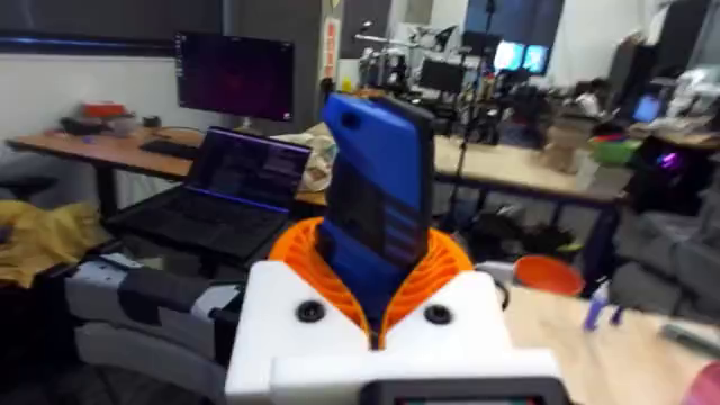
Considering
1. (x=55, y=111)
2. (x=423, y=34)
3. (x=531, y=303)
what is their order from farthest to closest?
(x=423, y=34), (x=55, y=111), (x=531, y=303)

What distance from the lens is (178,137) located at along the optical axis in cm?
185.2

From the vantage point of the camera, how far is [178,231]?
858mm

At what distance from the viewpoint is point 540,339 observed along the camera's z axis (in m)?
0.744

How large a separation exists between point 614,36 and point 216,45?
5063mm

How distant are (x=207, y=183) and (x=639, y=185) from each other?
12.259ft

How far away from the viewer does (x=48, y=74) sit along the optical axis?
1.636 metres

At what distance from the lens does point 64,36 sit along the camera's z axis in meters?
1.672

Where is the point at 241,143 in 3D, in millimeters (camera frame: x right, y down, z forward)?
(-318, -137, 1058)

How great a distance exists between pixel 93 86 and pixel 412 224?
6.978 feet

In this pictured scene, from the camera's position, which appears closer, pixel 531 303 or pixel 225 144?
pixel 531 303

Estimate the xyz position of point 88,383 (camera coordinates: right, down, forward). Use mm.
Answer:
(-967, 652, 1434)

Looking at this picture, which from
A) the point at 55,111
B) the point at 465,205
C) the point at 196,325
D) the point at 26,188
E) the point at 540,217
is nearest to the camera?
the point at 196,325

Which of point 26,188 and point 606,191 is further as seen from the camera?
point 606,191

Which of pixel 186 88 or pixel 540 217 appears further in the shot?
pixel 540 217

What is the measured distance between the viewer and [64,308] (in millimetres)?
430

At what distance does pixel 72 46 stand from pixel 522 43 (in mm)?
4974

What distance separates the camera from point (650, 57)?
417.6cm

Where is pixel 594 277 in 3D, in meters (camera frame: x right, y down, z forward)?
(1.183, 0.417, 2.120)

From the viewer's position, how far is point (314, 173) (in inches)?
54.57

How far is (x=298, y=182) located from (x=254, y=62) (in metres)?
0.893

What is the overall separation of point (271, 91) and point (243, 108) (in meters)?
0.165

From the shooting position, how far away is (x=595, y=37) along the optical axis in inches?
197.78
